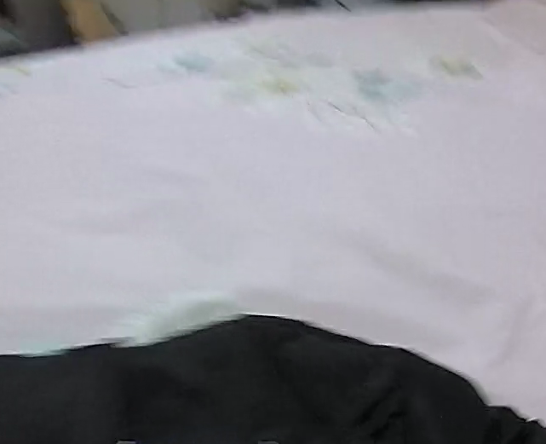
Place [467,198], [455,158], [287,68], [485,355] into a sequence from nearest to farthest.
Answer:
[485,355]
[467,198]
[455,158]
[287,68]

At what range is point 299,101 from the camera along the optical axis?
1.866 feet

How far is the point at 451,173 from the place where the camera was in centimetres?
41.2

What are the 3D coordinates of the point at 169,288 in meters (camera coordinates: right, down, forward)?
(-0.066, 0.042, 0.329)

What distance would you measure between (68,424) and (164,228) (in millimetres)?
237

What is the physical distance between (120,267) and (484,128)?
14.16 inches

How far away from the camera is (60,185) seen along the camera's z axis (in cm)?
46.4

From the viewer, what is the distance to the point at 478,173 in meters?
0.408

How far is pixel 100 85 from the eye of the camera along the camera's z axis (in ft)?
2.381

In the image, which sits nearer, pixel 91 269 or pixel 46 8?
pixel 91 269

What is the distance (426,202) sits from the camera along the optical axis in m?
0.379

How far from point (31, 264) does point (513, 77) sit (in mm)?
582

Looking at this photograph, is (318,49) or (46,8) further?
(46,8)

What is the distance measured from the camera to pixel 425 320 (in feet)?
0.928

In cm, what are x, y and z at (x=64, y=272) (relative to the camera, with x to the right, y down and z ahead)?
(-14.9, 3.3, 35.5)

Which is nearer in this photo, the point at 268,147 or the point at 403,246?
the point at 403,246

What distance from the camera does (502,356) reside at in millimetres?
254

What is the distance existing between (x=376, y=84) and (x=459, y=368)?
16.53 inches

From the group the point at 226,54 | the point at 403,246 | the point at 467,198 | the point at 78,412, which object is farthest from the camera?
the point at 226,54

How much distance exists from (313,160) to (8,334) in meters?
0.280

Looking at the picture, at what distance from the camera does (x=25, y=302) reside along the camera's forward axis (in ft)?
1.087

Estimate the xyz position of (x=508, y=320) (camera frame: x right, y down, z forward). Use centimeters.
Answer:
(13.5, 4.9, 27.3)

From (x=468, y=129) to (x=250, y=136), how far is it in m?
0.210
